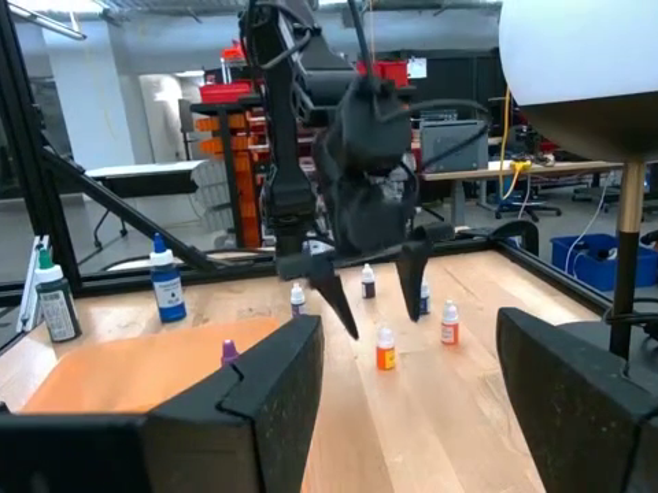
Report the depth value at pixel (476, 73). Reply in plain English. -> Roughly 411 cm from the viewpoint.
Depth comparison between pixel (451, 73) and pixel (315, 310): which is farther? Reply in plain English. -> Pixel (451, 73) is farther.
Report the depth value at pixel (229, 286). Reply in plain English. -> 74 cm or so.
